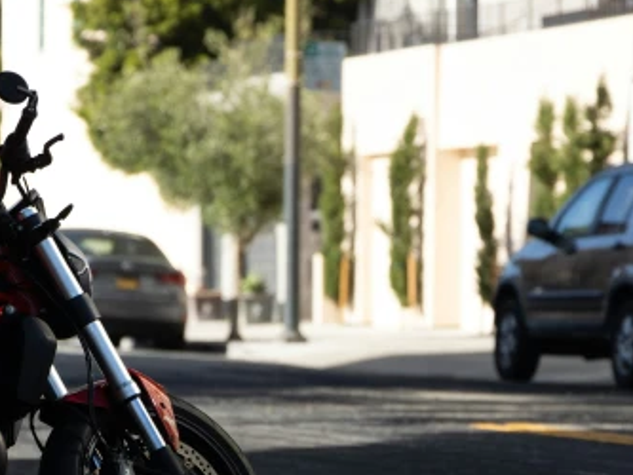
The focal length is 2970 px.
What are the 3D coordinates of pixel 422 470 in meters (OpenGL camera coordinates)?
(0.52, -1.13, -14.39)

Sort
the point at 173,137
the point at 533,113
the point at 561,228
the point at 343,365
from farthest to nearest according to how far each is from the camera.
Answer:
the point at 173,137, the point at 533,113, the point at 343,365, the point at 561,228

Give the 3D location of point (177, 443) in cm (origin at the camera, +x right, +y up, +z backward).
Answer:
(-39, -58, -840)

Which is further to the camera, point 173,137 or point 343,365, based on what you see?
point 173,137

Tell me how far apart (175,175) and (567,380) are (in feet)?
82.6

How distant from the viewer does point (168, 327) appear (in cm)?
3623

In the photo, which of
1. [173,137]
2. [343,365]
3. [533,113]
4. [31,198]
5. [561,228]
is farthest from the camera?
[173,137]

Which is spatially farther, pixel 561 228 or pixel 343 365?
pixel 343 365

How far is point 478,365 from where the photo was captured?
30.9 metres

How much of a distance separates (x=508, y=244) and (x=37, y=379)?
3526 centimetres

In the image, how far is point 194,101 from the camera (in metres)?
50.6

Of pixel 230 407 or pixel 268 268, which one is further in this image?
pixel 268 268

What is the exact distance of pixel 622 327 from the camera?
24017mm

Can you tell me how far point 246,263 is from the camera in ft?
173

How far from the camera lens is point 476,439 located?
16561 millimetres

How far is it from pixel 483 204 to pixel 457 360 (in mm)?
10365

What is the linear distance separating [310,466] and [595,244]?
10.1m

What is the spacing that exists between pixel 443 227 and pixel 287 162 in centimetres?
852

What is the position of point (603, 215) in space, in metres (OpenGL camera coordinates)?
(2.37, 0.18, -24.59)

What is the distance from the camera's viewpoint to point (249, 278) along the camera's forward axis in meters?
51.0

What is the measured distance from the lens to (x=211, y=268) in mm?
55350

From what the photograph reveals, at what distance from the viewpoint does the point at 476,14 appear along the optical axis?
45892mm

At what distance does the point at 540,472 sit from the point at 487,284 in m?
28.2
